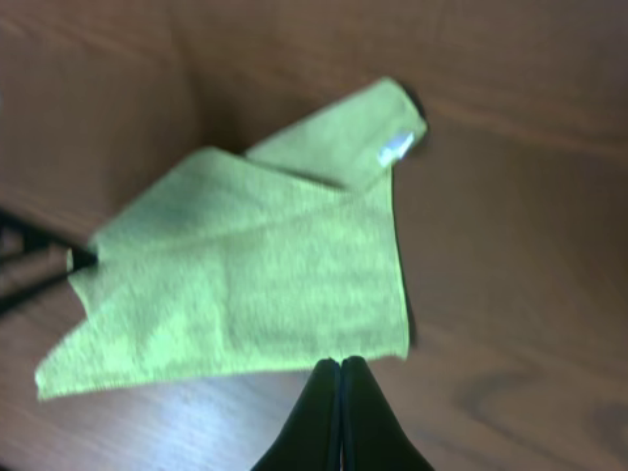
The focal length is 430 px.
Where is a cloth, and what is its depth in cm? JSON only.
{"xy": [244, 281], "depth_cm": 35.6}
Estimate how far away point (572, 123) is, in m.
0.350
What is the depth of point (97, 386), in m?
0.352
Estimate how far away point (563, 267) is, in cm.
32.6
